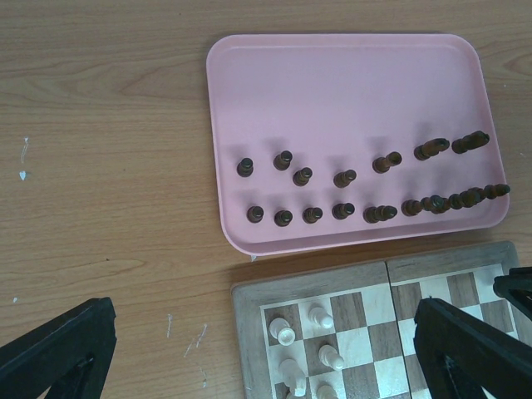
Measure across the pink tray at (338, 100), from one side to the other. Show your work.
True size ~ 22.2 cm
Edge pixels: (347, 34), (367, 241)
Size in pixels = sqrt((367 - 347)**2 + (241 - 34)**2) = 208 px
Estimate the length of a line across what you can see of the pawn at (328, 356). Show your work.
True size ~ 2.5 cm
Edge pixels: (320, 347), (341, 369)
Size in pixels = sqrt((341 - 320)**2 + (369 - 347)**2) = 30 px
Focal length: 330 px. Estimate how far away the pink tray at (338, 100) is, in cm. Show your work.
Depth = focal length * true size / size in pixels = 330 * 22.2 / 208 = 35.2 cm
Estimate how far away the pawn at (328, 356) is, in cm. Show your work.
Depth = focal length * true size / size in pixels = 330 * 2.5 / 30 = 27.5 cm
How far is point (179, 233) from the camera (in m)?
0.297
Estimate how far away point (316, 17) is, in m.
0.355
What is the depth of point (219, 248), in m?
0.300
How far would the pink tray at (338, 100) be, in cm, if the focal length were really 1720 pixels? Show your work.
Depth = focal length * true size / size in pixels = 1720 * 22.2 / 208 = 183.6 cm
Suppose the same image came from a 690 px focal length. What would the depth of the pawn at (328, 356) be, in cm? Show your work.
Depth = focal length * true size / size in pixels = 690 * 2.5 / 30 = 57.5 cm
